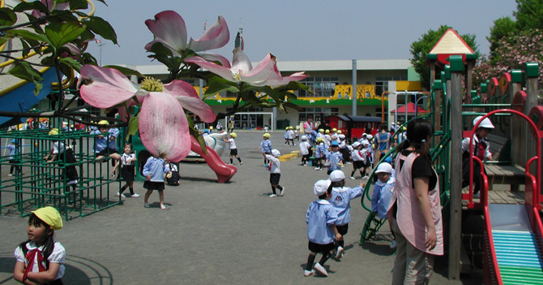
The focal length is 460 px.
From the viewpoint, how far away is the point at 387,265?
5906 millimetres

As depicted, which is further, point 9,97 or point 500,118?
point 500,118

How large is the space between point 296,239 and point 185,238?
1729 millimetres

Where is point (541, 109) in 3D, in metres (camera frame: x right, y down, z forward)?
(2.92, -0.36, 4.93)

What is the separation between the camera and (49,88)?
490 centimetres

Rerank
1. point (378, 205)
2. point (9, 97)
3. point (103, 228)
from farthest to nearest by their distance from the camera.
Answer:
point (103, 228), point (378, 205), point (9, 97)

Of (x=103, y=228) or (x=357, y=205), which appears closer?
(x=103, y=228)

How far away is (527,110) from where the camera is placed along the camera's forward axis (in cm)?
558

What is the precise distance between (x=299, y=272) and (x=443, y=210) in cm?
193

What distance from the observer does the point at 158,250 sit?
21.2 ft

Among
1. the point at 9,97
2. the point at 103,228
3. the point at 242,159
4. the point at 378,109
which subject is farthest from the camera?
the point at 378,109

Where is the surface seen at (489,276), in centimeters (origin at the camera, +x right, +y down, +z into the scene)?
(227, 140, 477)

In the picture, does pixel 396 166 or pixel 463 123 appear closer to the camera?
pixel 396 166

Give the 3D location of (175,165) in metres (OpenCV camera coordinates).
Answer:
(-2.66, 0.63, 12.62)

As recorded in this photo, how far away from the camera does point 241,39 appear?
1392mm

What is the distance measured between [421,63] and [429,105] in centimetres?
2912

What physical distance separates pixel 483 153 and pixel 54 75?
5.84 m

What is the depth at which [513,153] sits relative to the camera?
280 inches

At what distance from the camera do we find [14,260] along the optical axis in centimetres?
602

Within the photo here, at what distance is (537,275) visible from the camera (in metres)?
4.27

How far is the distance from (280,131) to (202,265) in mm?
39915

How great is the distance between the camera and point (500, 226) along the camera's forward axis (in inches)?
192

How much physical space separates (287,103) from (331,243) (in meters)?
4.46
